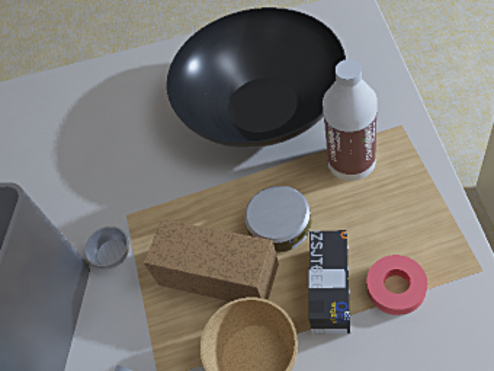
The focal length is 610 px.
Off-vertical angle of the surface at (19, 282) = 0°
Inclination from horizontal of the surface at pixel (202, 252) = 0°
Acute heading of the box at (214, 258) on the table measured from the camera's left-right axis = 17°
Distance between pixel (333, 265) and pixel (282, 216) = 4.0 in
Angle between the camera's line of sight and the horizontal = 55°
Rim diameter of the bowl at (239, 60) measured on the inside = 10.0 in
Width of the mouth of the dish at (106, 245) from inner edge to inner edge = 2.2 in
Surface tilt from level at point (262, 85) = 1°
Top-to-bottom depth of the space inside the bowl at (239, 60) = 2.9 in
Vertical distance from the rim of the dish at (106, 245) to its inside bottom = 0.8 in
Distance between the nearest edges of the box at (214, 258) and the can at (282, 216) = 0.5 in
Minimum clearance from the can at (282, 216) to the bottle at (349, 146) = 2.5 in
